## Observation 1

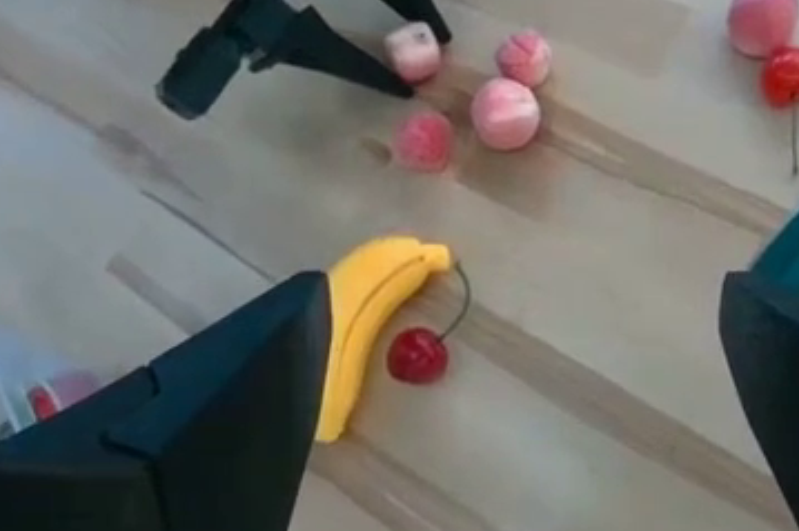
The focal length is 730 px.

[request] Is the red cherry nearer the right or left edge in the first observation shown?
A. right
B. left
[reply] A
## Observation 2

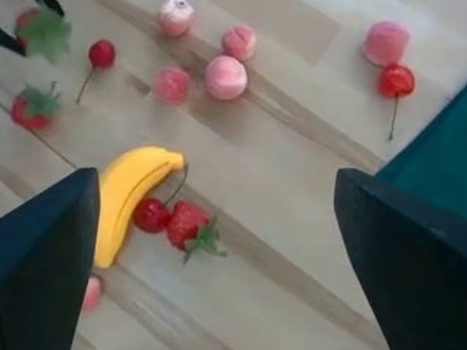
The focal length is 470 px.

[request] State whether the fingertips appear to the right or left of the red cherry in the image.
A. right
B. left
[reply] A
